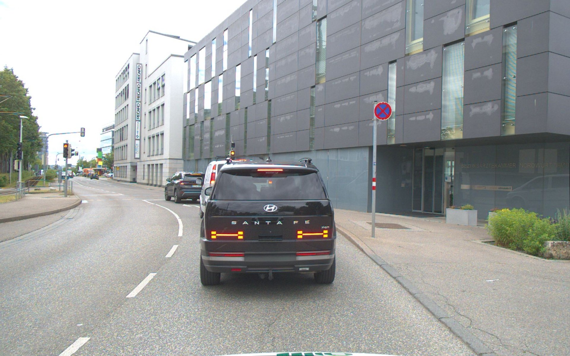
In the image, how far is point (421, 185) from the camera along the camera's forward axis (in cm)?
2207

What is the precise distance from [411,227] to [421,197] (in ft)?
28.4

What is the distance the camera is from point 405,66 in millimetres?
18640

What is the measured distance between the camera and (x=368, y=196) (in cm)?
2090

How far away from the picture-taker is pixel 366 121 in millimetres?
20774

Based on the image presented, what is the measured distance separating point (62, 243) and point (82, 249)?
140 centimetres

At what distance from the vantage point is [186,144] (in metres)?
49.0

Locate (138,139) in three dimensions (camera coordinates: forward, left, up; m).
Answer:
(71.62, 22.59, 5.05)

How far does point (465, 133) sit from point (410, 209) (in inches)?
262

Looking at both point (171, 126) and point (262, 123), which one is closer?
point (262, 123)

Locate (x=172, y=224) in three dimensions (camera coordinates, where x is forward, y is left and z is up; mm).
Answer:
(15099, 3680, -1473)

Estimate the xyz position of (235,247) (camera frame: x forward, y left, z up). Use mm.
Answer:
(5973, 671, -859)

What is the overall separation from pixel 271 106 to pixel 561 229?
20.9m

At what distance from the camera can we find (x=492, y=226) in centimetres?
1110

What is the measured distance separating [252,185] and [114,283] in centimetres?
251

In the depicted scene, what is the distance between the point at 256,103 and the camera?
31.9 metres

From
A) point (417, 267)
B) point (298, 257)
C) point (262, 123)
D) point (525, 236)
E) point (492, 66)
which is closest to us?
point (298, 257)

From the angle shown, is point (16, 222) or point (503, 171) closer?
point (16, 222)

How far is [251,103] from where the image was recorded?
3275cm

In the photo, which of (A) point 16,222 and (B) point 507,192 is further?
(B) point 507,192

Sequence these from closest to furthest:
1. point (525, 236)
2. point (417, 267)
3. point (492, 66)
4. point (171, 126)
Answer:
point (417, 267), point (525, 236), point (492, 66), point (171, 126)

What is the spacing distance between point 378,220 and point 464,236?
410 cm

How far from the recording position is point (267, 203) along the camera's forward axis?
591 cm
